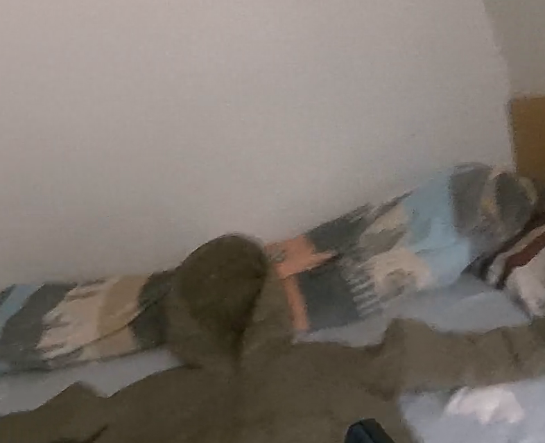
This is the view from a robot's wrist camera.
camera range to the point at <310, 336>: 0.93 m
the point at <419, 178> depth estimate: 1.42 m
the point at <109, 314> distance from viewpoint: 1.07 m
